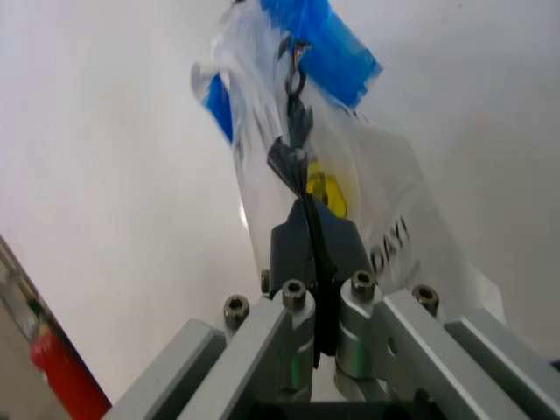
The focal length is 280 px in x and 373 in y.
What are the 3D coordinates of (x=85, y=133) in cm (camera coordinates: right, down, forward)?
(-37.2, -11.5, 54.9)

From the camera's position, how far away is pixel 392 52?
1.200 ft

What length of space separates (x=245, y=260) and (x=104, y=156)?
31.7 cm

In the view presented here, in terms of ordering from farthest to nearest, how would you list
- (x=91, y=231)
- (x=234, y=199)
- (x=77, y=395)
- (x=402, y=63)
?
(x=77, y=395), (x=91, y=231), (x=234, y=199), (x=402, y=63)

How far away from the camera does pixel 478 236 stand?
1.335 feet

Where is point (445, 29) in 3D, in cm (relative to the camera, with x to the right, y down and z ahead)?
(20.7, -16.7, 34.2)

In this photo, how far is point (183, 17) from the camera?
0.428m

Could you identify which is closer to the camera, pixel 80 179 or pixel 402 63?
pixel 402 63

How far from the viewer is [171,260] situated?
0.590 meters

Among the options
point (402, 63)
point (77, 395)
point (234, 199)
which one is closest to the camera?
point (402, 63)

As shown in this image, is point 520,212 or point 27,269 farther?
point 27,269

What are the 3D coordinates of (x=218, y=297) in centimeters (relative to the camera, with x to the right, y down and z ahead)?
(-11.9, 13.0, 58.3)

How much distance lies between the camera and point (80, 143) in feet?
1.838

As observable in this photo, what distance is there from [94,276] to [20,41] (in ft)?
1.266

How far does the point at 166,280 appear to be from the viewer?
612 mm

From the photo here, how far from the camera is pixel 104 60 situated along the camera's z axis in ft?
1.601

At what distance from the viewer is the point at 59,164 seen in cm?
59.4

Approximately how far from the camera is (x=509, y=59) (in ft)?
1.097

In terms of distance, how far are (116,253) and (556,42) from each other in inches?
30.39

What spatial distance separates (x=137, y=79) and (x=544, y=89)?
0.578 m

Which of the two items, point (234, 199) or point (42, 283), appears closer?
point (234, 199)

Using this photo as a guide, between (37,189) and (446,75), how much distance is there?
2.664 ft

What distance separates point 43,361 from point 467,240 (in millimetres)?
1063
